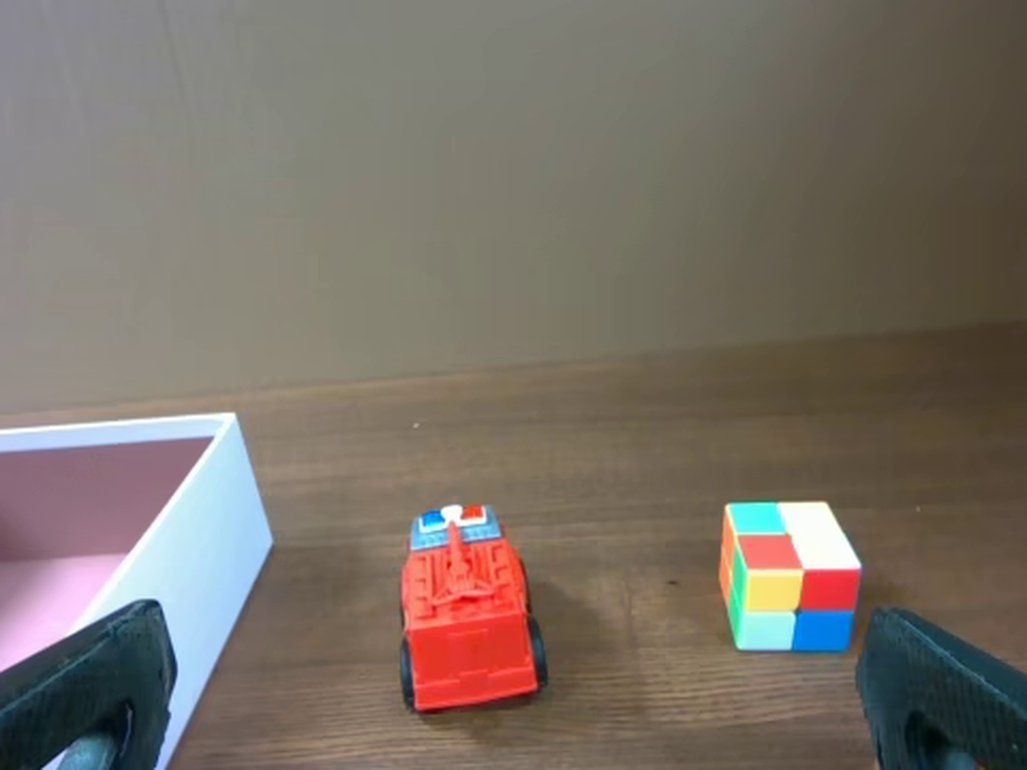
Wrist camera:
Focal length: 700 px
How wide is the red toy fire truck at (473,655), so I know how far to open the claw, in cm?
5.1

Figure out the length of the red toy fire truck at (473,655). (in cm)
8.3

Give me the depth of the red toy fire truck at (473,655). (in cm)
27.3

